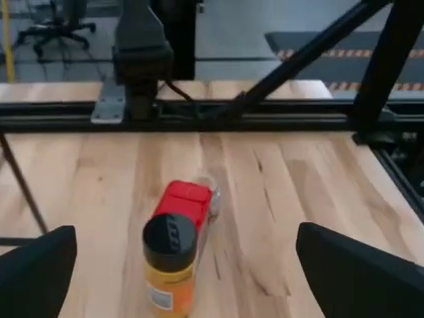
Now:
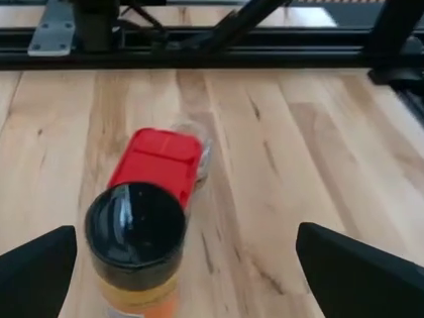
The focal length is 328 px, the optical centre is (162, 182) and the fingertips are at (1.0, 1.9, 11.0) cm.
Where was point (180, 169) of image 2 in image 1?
[197, 206]
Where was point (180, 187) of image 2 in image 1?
[196, 217]
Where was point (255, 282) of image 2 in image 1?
[250, 286]
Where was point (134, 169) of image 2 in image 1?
[168, 205]
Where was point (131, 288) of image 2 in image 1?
[166, 270]
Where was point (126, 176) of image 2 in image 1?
[163, 209]
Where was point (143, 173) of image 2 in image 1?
[174, 208]
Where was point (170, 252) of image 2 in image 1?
[190, 248]
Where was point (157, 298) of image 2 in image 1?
[182, 280]
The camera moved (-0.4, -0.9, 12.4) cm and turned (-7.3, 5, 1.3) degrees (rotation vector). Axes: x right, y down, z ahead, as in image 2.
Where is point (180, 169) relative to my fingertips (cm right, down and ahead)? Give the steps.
In image 1: (197, 206)
Lens distortion: small, but the shift is too small to rely on once the turn is undone
Depth by eye ≈ 20.0 cm
Right of the camera = (x - centre x) * depth / focal length = (180 - 162) * 20.0 / 328 = 1.1 cm
Down from the camera = (y - centre y) * depth / focal length = (169 - 182) * 20.0 / 328 = -0.8 cm
From the fingertips = (right, down, depth) - fingertips = (1.1, -0.8, 20.0) - (1.0, 1.9, 11.0) = (0.1, -2.7, 9.0) cm
Would the fingertips close on that exact spot? no
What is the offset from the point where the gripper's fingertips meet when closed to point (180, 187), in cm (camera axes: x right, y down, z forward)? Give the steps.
In image 1: (196, 217)
Lens distortion: small, but the shift is too small to rely on once the turn is undone
Depth by eye ≈ 19.0 cm
Right of the camera = (x - centre x) * depth / focal length = (180 - 162) * 19.0 / 328 = 1.0 cm
Down from the camera = (y - centre y) * depth / focal length = (187 - 182) * 19.0 / 328 = 0.3 cm
From the fingertips = (right, down, depth) - fingertips = (1.0, 0.3, 19.0) - (1.0, 1.9, 11.0) = (0.0, -1.6, 8.0) cm
Would the fingertips close on that exact spot? no
